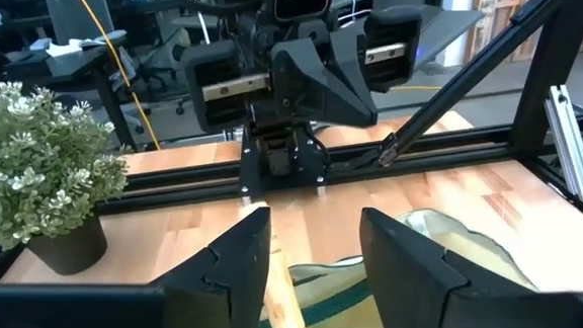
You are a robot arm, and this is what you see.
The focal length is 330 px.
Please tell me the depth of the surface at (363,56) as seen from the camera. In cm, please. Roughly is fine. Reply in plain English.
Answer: The range from the camera to the surface at (363,56) is 24 cm.
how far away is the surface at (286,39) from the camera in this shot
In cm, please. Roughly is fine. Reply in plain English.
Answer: In this image, the depth of the surface at (286,39) is roughly 24 cm.
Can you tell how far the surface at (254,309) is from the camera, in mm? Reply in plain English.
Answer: The surface at (254,309) lies at roughly 79 mm from the camera.
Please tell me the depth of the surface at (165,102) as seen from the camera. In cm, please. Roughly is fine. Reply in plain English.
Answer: In camera coordinates, the surface at (165,102) has a depth of 327 cm.
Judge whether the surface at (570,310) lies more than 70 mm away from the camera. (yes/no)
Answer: No.
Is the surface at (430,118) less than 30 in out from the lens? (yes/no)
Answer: Yes.
